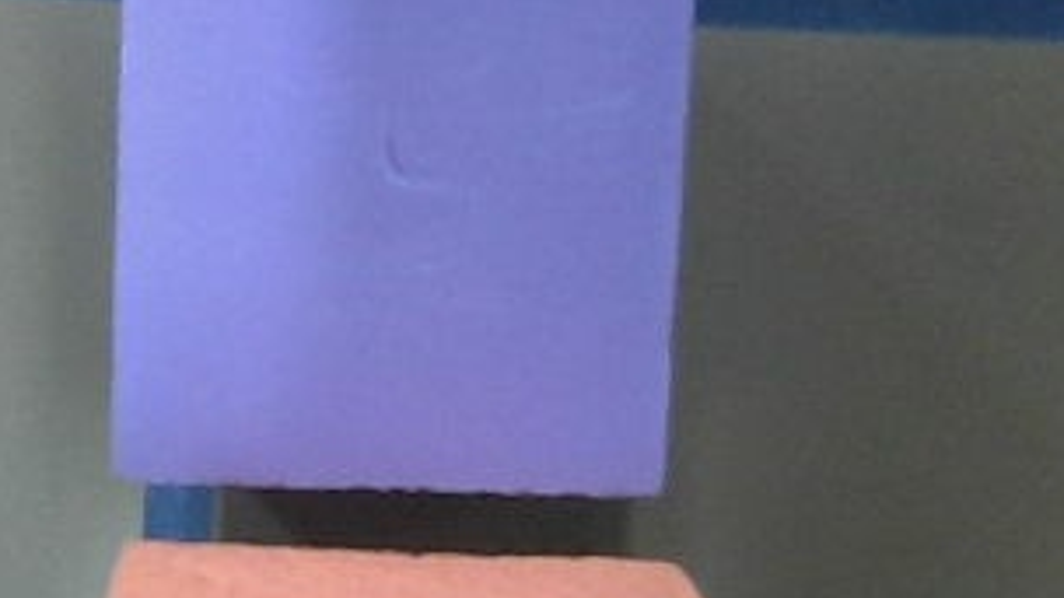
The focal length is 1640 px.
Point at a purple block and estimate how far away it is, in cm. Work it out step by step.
Pixel: (397, 190)
Edges: (122, 193), (682, 206)
Apparent size = √((682 - 122)² + (206 - 193)²) = 560 px
Real size ≈ 5.8 cm
Depth = focal length × real size / apparent size = 1640 × 5.8 / 560 = 17.0 cm
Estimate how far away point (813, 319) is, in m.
0.23
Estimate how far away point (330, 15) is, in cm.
16.7
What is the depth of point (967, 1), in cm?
22.2
